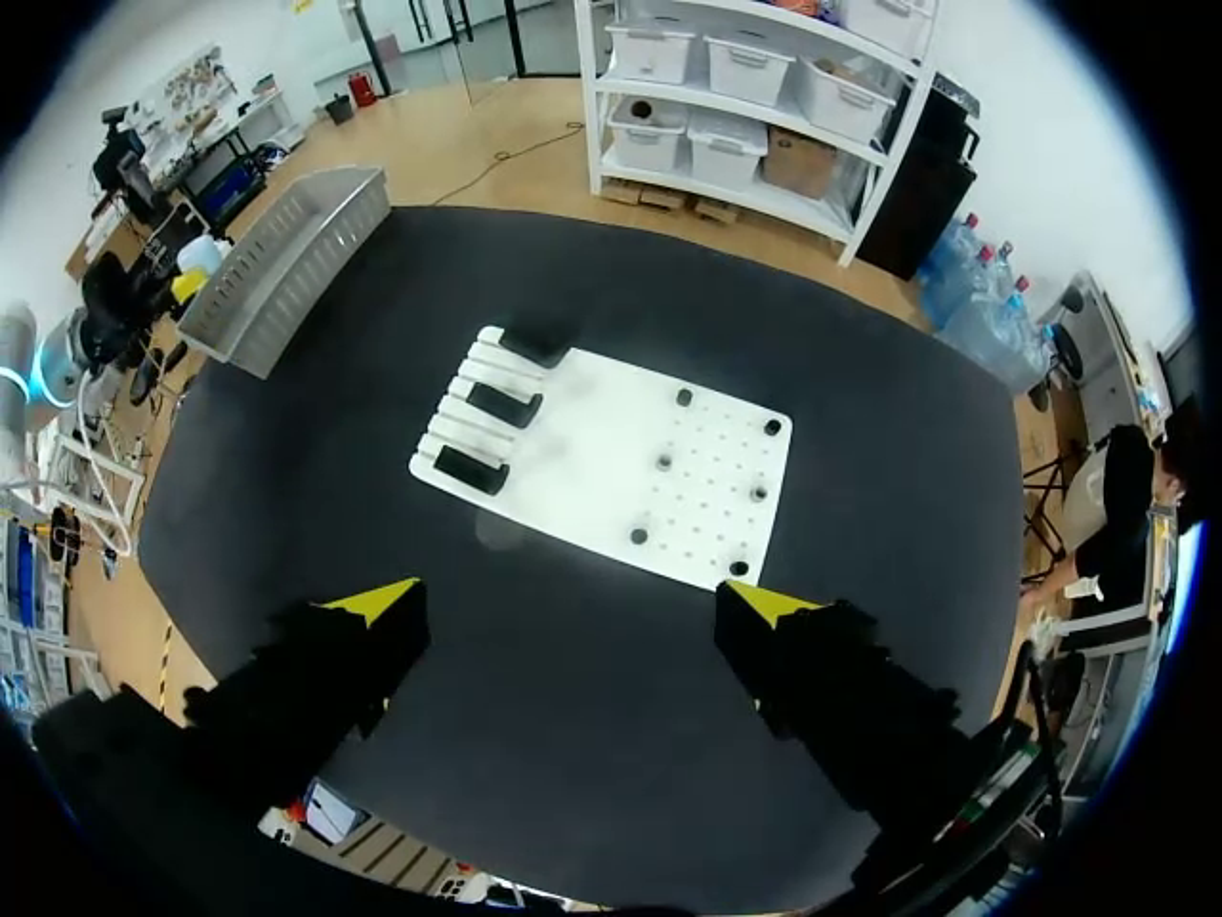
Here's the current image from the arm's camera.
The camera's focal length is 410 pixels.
Prompt: What's the minimum gripper opening that fits around the board in inches?
Response: around 6.2 inches

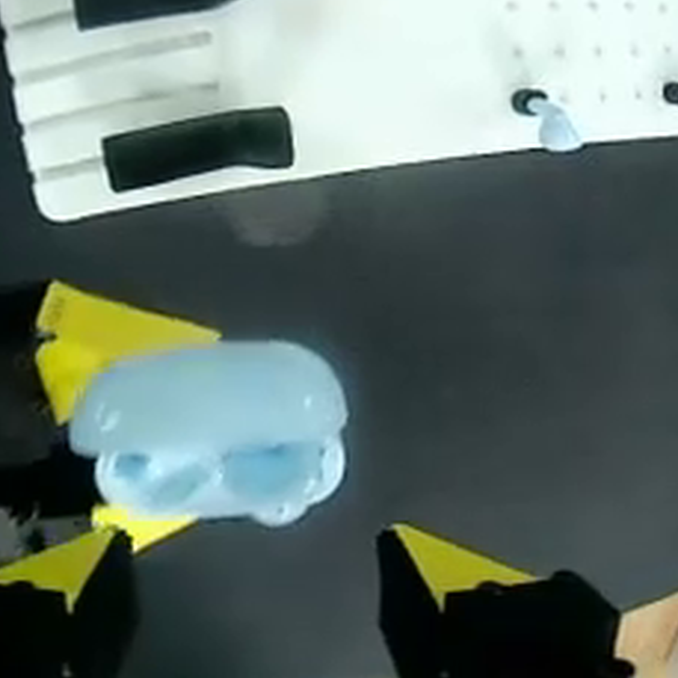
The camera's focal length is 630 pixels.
Prompt: What's the minimum gripper opening that fits around the light blue earbud case in inches?
Response: around 1.8 inches

